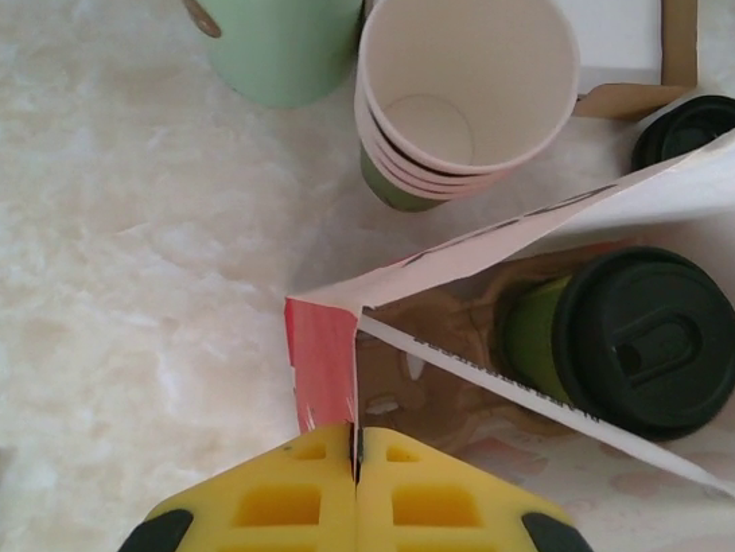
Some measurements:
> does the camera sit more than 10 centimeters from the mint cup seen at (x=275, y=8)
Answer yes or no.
Yes
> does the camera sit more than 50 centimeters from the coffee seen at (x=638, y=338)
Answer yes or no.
No
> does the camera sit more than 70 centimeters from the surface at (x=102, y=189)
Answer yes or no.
No
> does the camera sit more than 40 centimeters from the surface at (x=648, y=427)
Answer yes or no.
No
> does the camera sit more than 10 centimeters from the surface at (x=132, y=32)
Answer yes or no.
Yes
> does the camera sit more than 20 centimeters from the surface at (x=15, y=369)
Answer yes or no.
Yes
